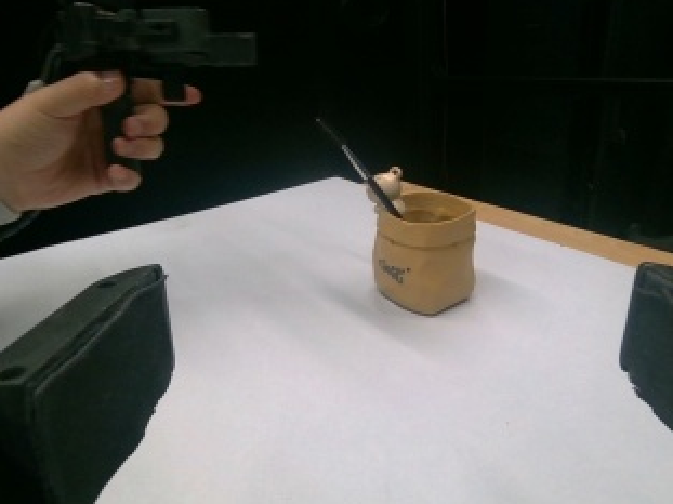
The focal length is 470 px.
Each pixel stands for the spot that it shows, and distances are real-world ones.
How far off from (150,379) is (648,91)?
1.269m

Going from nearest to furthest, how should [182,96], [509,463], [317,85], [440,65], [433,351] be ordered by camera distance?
[509,463] < [433,351] < [182,96] < [317,85] < [440,65]

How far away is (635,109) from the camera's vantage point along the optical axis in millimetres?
1403

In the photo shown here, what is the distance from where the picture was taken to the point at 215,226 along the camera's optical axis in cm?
58.5

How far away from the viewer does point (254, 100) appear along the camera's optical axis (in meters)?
1.170

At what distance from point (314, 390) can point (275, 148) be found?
102.7cm

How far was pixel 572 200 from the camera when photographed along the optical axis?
152.7 centimetres

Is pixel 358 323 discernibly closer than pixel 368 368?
No

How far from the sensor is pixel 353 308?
38.3 centimetres

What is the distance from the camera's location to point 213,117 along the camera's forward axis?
1.098m

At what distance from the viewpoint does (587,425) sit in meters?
0.249

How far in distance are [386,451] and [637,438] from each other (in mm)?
131

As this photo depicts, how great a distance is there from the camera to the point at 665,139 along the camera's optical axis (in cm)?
175.1

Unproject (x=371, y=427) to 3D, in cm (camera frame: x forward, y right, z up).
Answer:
(26.3, 2.0, -9.8)

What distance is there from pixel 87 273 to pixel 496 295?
396 millimetres

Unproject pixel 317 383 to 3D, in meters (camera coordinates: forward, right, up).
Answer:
(0.300, -0.012, -0.084)

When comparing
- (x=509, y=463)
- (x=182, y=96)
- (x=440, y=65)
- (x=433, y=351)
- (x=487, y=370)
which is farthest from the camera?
(x=440, y=65)

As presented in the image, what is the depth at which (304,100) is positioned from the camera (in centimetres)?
128.0

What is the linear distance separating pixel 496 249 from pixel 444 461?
276 millimetres

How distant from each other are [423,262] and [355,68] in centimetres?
118.7

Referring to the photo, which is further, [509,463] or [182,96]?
[182,96]

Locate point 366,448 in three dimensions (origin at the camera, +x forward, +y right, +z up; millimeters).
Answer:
(248, 16, -104)
